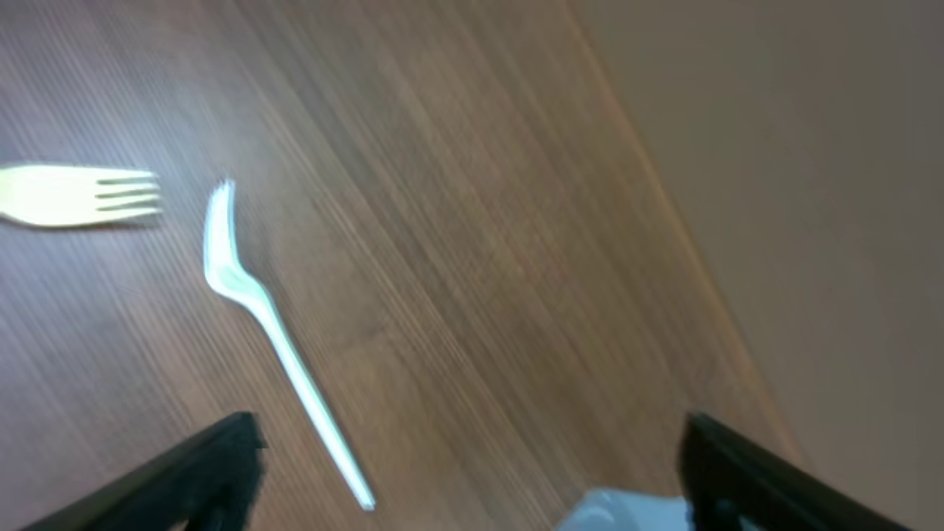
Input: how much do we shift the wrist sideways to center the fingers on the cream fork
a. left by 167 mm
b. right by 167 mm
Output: a
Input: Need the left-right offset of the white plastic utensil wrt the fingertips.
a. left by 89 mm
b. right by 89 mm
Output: a
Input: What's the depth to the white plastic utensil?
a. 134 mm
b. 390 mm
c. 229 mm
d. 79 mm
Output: c
